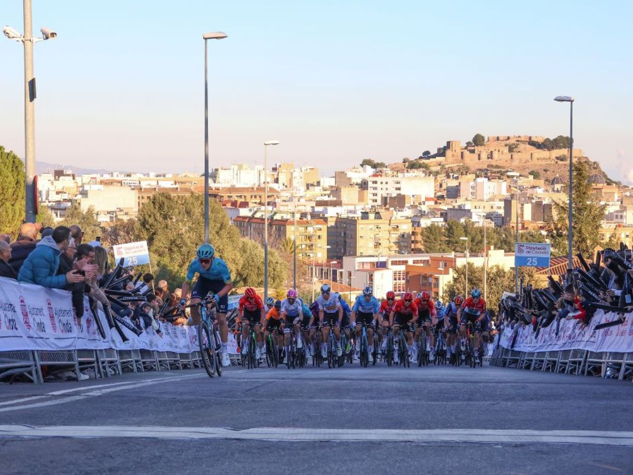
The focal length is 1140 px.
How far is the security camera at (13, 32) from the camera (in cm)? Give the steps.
Endpoints: (3, 27), (21, 39)
Physical size ≈ 37.9 cm
Size in pixels = √((21 − 3)² + (39 − 27)²) = 22 px
Distance = focal length × physical size / size in pixels = 1140 × 37.9 / 22 = 1963.9 cm
